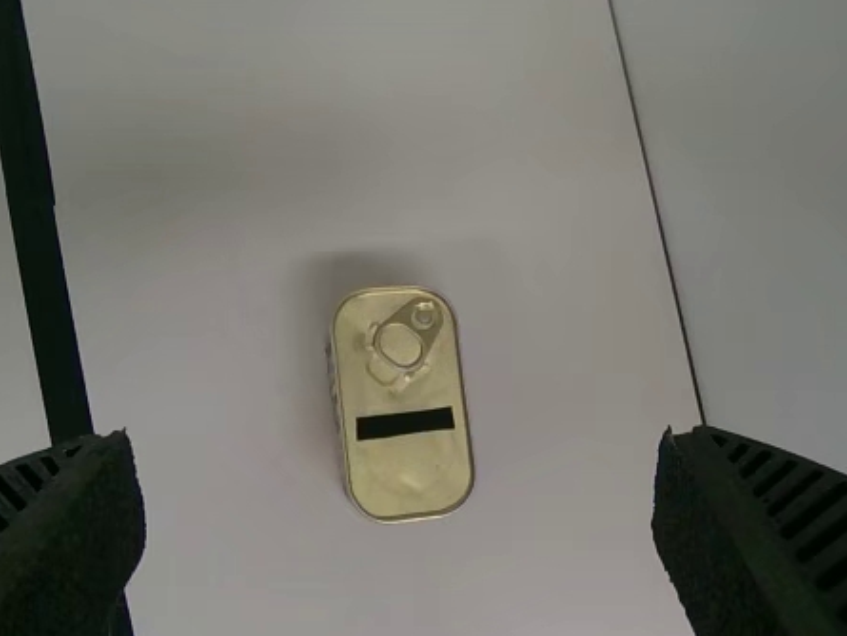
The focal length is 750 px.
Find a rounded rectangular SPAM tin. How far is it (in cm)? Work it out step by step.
Position in the image: (404, 461)
Opposite edges: (385, 285), (413, 520)
Apparent size = sqrt((413 - 385)**2 + (520 - 285)**2) = 237 px
Actual size ~ 10.2 cm
Depth = focal length * actual size / apparent size = 750 * 10.2 / 237 = 32.3 cm
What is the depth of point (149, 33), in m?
0.360
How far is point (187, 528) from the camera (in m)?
0.342
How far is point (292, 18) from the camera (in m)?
0.377
